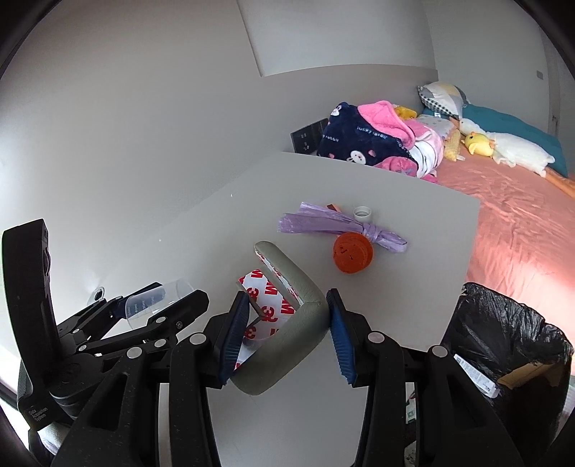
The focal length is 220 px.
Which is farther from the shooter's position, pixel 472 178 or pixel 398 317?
pixel 472 178

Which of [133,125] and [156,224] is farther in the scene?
[156,224]

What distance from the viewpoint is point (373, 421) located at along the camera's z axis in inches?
1.54

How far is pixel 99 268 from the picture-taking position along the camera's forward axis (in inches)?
13.30

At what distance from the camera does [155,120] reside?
0.320 m

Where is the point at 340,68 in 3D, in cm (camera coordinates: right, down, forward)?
(18.9, -61.9, 59.0)

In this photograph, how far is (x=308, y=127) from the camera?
23.44 inches

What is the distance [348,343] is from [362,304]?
5.81 inches

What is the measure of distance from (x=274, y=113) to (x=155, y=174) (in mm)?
331

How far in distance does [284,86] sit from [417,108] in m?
1.394

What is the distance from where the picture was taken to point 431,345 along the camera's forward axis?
158mm

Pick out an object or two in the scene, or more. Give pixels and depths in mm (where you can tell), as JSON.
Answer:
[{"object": "knotted purple plastic bag", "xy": [334, 228], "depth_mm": 227}, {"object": "pink sheet", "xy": [521, 216]}, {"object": "small white cap", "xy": [362, 213], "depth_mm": 279}, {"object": "orange round lid", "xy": [352, 252], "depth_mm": 219}, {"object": "black bag", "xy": [503, 341]}]

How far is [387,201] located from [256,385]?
1.035ft

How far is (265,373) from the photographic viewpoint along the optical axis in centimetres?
8.4

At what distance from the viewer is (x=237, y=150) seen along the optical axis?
0.482 meters

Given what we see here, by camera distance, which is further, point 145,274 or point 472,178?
point 472,178

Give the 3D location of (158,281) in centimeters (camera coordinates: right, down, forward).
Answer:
(-20.9, 6.3, 31.2)

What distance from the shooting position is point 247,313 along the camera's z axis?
0.360ft
